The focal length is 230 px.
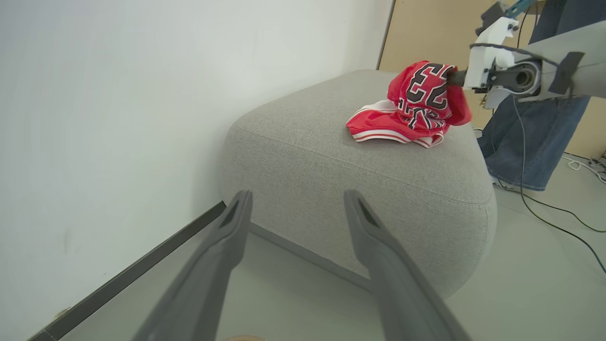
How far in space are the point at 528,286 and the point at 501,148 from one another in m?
0.593

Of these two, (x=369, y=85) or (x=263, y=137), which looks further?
(x=369, y=85)

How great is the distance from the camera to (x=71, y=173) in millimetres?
338

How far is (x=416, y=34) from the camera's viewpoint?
1.478m

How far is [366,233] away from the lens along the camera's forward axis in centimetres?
9.1

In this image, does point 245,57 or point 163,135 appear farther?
point 245,57

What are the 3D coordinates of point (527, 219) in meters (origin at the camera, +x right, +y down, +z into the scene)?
(0.831, 0.192, 0.807)

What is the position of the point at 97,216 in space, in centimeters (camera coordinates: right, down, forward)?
(-36.2, 8.8, 39.4)

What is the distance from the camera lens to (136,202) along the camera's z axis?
45.3 centimetres

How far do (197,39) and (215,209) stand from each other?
0.451 m

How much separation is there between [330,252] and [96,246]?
0.439 m

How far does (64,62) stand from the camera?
28.5cm

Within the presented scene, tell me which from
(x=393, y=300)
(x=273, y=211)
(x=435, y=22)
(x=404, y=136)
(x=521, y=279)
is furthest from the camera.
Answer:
(x=435, y=22)

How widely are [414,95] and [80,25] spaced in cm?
50.8

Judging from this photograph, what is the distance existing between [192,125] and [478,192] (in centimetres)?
55.6

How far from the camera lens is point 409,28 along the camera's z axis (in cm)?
146.9

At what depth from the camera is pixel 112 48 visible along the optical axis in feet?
1.072

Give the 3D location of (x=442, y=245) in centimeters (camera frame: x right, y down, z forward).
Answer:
(22.0, 12.3, 35.5)

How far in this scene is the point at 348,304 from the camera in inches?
20.38

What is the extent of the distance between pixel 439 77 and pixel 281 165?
316mm

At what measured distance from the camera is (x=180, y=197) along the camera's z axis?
551 mm

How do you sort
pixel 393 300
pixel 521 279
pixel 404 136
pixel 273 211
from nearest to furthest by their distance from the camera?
pixel 393 300, pixel 404 136, pixel 273 211, pixel 521 279
